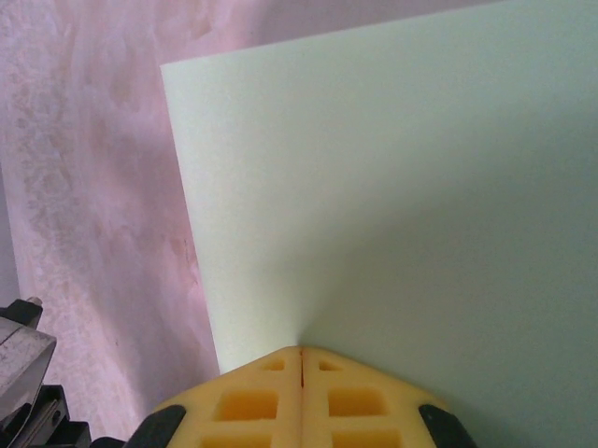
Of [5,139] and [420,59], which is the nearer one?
[420,59]

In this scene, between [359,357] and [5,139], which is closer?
[359,357]

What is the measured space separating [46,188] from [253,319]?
27.2 centimetres

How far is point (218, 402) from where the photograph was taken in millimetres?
66

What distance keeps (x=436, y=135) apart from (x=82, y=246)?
242 millimetres

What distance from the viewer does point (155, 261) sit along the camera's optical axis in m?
0.158

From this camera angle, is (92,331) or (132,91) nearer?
(132,91)

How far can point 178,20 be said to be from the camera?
117 mm

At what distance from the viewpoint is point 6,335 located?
9.8 cm

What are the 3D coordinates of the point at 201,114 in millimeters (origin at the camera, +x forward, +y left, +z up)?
(102, 27, 32)

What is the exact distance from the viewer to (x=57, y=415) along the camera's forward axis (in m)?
0.156

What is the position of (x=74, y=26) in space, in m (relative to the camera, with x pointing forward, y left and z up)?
(0.189, 0.117, 0.105)

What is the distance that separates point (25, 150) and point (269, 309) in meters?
0.348

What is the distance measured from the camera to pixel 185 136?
0.360 feet

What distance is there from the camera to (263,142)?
0.087 m

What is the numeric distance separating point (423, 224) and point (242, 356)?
7.2 centimetres

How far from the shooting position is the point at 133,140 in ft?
0.513
